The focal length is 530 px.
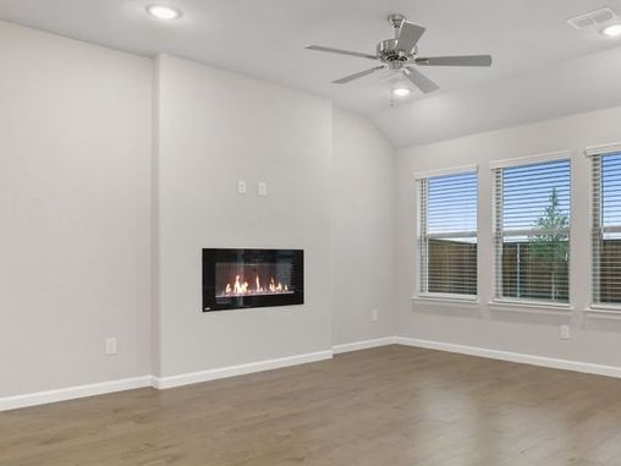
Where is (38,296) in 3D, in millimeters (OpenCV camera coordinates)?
(-2065, 503, 4509)

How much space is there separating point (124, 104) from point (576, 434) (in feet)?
14.7

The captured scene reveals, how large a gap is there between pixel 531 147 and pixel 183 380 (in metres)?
4.17

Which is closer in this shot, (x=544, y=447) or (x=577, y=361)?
(x=544, y=447)

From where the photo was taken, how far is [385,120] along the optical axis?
6.57 m

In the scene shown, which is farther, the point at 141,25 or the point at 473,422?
the point at 141,25

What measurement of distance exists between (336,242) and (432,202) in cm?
136

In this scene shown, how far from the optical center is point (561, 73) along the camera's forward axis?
15.3 feet

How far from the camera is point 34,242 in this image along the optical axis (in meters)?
4.52

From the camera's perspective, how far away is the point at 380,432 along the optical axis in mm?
3406

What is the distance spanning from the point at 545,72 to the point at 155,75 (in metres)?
3.56

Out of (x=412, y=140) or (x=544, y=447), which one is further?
(x=412, y=140)

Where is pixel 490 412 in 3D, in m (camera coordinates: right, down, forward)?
(1.33, 1.32, 3.70)

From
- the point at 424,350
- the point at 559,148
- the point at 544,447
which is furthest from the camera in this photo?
the point at 424,350

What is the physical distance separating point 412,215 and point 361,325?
1.55 meters

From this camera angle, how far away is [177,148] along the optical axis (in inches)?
198

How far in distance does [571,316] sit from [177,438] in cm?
377

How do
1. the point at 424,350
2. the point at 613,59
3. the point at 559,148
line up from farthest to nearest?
1. the point at 424,350
2. the point at 559,148
3. the point at 613,59

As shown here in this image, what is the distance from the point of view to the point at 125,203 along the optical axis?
4.95m

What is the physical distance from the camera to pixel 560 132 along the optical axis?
5.18m

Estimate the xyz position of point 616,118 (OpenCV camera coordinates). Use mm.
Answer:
(2930, -1105, 4723)

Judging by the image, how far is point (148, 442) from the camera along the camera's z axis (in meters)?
3.45

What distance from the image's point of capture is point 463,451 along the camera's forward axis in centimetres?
298
